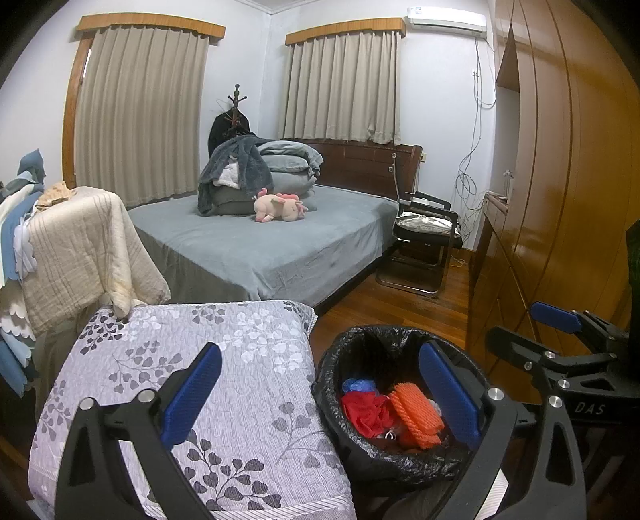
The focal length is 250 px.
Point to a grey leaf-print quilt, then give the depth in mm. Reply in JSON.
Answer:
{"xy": [250, 387], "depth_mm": 366}

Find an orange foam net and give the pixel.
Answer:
(417,413)

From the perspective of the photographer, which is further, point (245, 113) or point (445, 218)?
point (245, 113)

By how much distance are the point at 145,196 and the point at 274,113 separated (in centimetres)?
194.5

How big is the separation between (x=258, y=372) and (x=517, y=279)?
2.787 ft

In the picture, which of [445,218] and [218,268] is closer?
[218,268]

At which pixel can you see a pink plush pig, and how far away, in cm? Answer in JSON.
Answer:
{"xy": [280, 206], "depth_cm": 137.1}

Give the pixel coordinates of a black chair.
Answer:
[425,244]

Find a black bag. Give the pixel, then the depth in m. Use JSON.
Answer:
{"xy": [336, 380], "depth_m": 0.379}

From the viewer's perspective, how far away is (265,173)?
58.29 inches

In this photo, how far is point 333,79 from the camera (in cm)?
224.2

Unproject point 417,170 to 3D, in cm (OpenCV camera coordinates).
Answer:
(97.3, -90.5, 222.2)

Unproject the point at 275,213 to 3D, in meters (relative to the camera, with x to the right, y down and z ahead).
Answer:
(-0.257, -0.270, 1.384)

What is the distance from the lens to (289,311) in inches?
22.19

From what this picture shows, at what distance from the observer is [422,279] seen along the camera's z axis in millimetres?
1788

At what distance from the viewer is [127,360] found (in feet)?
1.164

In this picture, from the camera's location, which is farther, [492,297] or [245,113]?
[245,113]

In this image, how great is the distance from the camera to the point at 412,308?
147.9cm

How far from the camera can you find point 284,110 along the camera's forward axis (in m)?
2.711

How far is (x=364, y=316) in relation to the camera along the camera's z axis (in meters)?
1.389

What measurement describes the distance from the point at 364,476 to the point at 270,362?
0.858ft

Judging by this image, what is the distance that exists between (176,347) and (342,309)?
43.50 inches

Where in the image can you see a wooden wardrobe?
[561,180]
